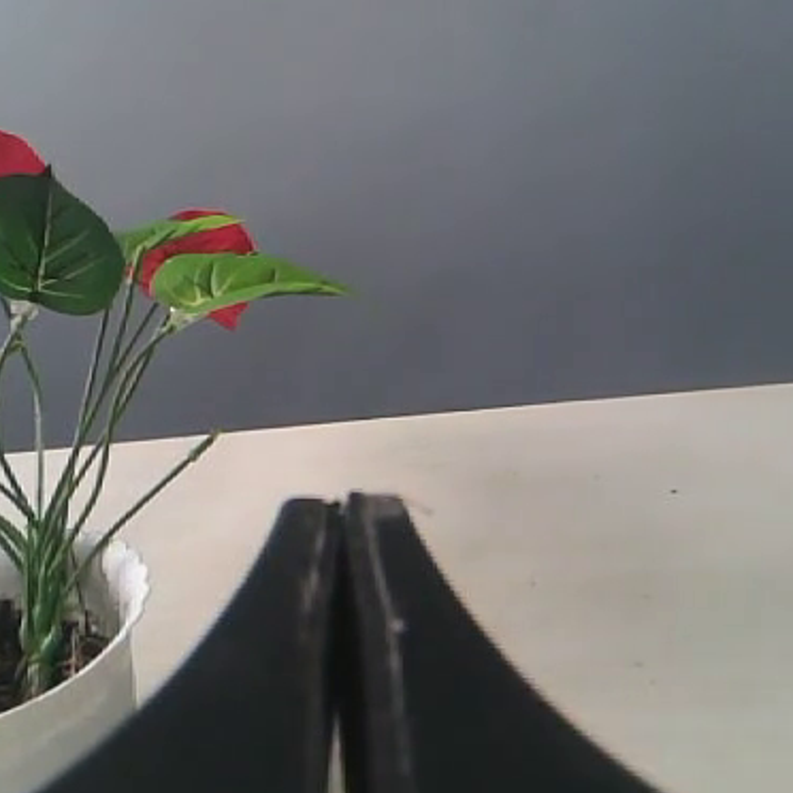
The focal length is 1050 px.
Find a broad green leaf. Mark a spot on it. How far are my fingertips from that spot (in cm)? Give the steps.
Where the fingertips would meet: at (344, 570), depth ~ 12.0 cm
Broad green leaf: at (41, 248), depth ~ 41.6 cm
Ahead = object depth - fingertip depth = 41.6 - 12.0 = 29.6 cm
Right of the fingertips ~ -12.1 cm
Down from the fingertips ~ -4.9 cm
Distance = sqrt(ahead**2 + right**2 + down**2) = sqrt(29.6**2 + (-12.1)**2 + (-4.9)**2) = 32.4 cm
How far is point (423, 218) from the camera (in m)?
0.976
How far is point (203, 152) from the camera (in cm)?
97.0
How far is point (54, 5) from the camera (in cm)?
93.7
